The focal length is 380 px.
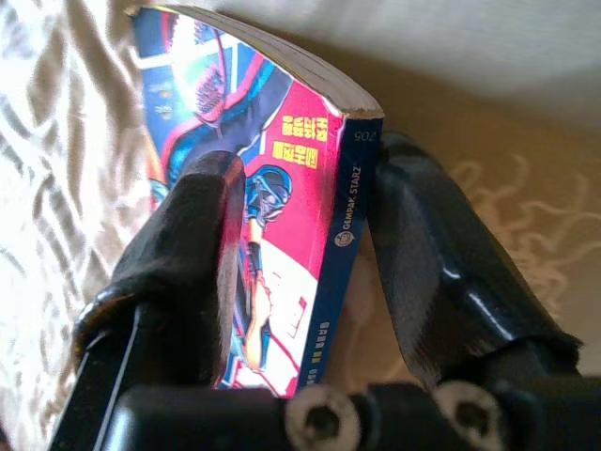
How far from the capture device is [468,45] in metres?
0.101

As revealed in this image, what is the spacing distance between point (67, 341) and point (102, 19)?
0.291 m

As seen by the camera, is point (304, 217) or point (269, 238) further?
point (269, 238)

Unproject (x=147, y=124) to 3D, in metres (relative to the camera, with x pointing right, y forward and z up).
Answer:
(-0.090, 0.227, 0.059)

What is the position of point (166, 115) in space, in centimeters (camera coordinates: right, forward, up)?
(-7.0, 20.2, 5.7)

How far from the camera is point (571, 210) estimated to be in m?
0.100

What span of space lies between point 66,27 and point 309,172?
0.244 metres

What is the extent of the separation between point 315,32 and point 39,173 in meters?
0.294

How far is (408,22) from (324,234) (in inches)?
2.70

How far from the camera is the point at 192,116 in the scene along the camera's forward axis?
0.175 metres

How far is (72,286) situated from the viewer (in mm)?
322

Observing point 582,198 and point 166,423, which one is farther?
point 582,198

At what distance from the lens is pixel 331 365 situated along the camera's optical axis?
145 millimetres

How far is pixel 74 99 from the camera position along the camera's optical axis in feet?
0.842

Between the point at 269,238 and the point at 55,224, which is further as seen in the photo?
the point at 55,224

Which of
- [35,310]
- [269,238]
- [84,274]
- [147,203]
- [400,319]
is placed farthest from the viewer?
[35,310]

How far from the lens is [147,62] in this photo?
0.678ft

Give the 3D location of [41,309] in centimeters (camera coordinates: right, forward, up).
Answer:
(-26.0, 38.1, -9.0)

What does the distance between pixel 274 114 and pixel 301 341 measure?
7.9 centimetres

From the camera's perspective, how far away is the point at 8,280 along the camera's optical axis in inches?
16.76

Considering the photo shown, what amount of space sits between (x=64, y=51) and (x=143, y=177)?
110 mm

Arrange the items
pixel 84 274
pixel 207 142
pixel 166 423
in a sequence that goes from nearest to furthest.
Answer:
pixel 166 423 < pixel 207 142 < pixel 84 274

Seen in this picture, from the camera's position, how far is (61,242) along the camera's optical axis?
12.55 inches
